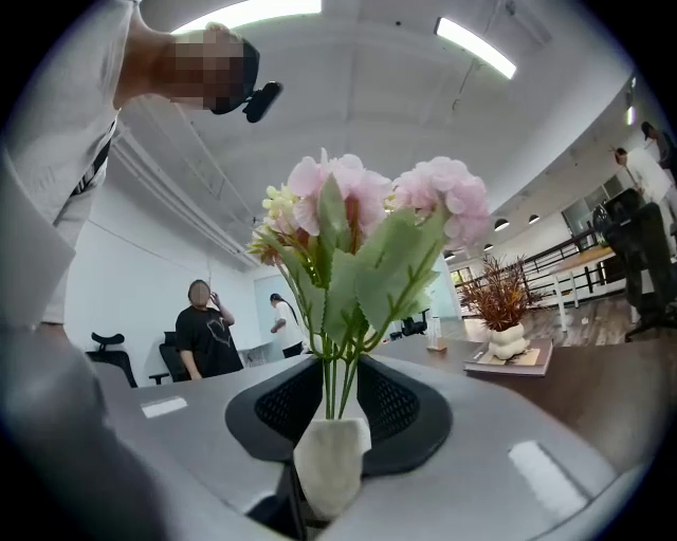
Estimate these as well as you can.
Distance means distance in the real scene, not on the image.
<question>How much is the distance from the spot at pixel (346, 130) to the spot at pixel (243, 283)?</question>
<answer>That's roughly 12.8ft.</answer>
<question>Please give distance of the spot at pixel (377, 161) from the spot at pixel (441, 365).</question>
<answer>They're about 11.4ft apart.</answer>
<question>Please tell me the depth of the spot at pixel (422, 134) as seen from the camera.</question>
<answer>Looks like 7.2ft.</answer>
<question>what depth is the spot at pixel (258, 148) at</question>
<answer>6.5ft, roughly.</answer>
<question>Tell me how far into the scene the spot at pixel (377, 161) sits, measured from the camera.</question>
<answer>Its depth is about 9.0ft.</answer>
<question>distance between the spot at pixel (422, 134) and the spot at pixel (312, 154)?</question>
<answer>Somewhere around 6.8ft.</answer>
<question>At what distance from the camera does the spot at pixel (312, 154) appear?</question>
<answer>7.8ft from the camera.</answer>
